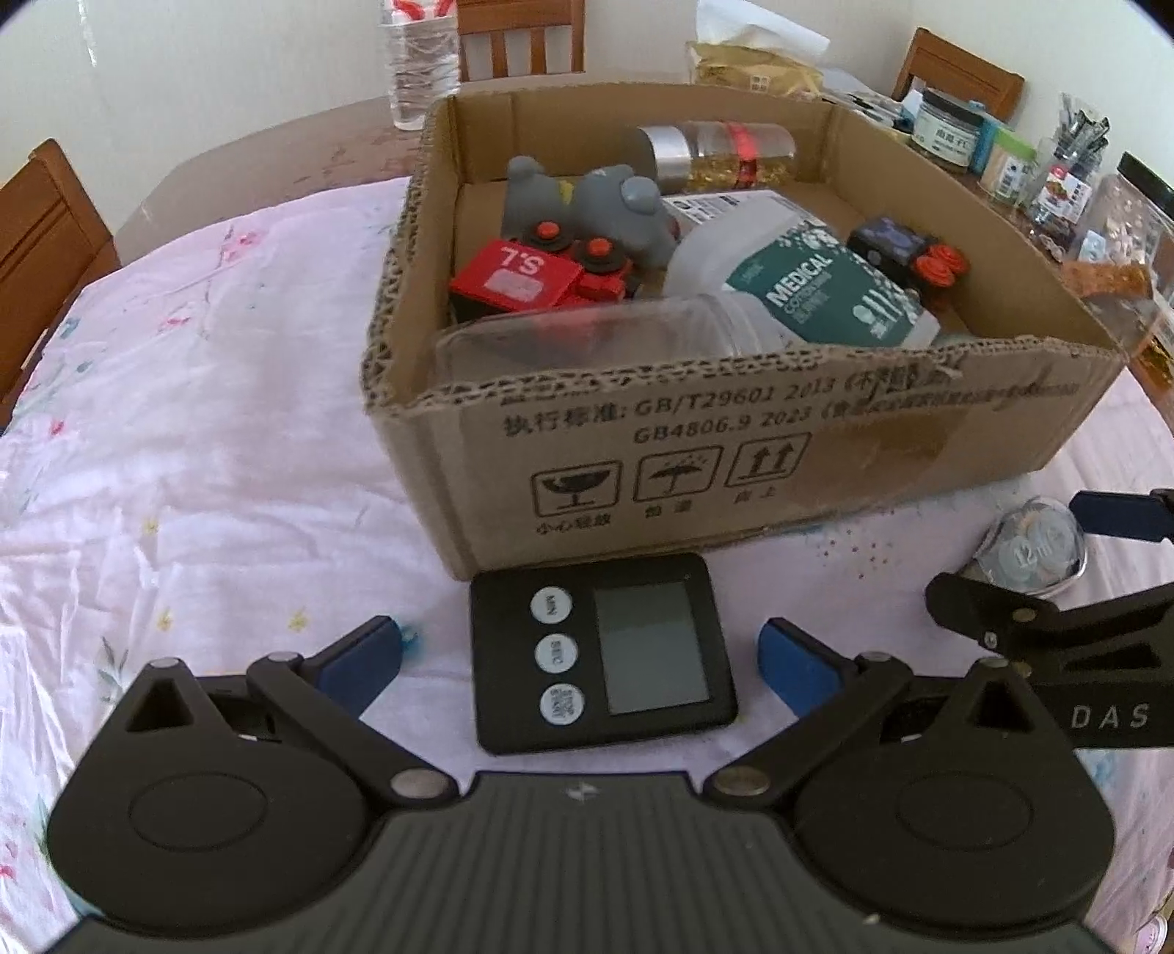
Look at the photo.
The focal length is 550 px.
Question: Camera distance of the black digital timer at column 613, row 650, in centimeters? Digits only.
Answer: 13.9

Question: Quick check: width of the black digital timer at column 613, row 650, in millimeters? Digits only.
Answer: 67

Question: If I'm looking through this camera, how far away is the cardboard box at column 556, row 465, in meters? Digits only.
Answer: 0.114

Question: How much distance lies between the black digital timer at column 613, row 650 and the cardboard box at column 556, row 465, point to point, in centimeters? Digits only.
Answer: 5.5

